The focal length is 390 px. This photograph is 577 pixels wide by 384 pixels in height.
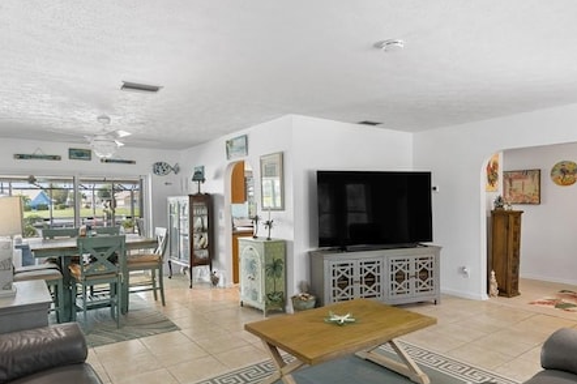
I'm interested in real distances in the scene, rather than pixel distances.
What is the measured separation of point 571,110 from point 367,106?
7.10ft

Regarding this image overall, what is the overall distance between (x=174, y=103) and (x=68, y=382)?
279 cm

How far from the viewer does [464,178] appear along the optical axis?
5.24 meters

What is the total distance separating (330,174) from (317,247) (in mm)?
919

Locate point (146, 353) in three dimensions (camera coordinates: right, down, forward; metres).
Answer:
(-1.27, 1.45, 3.43)

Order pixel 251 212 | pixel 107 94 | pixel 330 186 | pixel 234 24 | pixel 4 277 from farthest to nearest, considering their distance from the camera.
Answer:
pixel 251 212
pixel 330 186
pixel 107 94
pixel 4 277
pixel 234 24

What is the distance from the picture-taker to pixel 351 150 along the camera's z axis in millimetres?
5145

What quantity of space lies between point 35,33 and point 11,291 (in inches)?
67.4

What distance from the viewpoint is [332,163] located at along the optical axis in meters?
4.96

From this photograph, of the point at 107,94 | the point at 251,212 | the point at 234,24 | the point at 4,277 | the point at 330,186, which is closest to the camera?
the point at 234,24

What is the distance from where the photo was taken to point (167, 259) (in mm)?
7165

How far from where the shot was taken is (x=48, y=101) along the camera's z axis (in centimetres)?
374

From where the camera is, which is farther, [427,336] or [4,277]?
[427,336]

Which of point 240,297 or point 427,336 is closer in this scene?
point 427,336

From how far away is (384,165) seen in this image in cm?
551

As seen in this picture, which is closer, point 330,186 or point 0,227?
point 0,227

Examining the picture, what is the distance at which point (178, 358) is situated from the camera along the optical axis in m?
3.30

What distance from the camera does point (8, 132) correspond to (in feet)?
17.8

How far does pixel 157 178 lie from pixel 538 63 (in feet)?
20.4

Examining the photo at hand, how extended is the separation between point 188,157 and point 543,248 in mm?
6213

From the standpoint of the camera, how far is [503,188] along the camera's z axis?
21.9 feet

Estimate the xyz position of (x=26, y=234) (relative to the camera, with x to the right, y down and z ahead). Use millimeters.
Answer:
(-4148, 678, 6081)

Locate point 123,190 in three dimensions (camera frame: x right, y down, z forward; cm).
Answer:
(-305, -3, 713)
